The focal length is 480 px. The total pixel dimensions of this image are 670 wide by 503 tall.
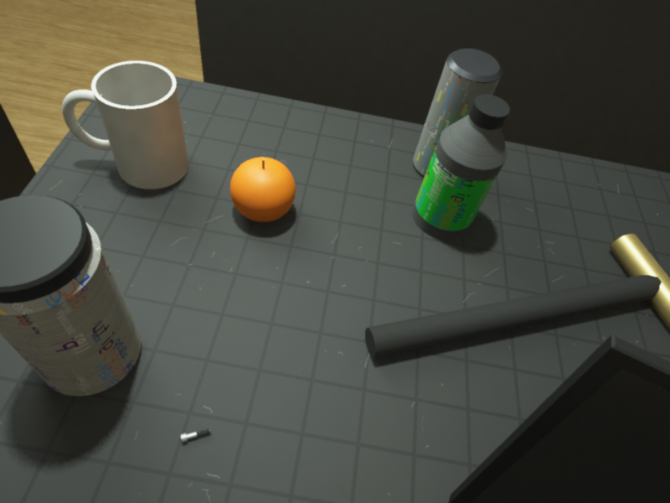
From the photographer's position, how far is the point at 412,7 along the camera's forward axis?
789 millimetres

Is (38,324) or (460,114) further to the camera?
(460,114)

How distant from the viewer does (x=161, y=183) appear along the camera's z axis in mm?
477

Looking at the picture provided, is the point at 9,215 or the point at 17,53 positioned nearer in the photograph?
the point at 9,215

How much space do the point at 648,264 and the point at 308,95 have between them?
2.241ft

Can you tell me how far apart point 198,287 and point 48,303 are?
0.166 meters

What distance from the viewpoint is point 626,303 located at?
45.1 centimetres

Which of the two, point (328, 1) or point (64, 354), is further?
point (328, 1)

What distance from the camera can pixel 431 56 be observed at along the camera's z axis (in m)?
0.850

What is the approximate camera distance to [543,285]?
1.538 ft

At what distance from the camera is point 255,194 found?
1.408ft

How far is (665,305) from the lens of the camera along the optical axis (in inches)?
17.66

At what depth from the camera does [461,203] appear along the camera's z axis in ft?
1.457

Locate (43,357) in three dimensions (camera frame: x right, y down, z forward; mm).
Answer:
(-179, 65, 293)

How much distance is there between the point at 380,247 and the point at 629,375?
0.284 metres

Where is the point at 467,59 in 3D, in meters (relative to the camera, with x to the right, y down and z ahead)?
(0.125, -0.179, 0.447)

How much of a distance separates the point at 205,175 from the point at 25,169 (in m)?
0.452
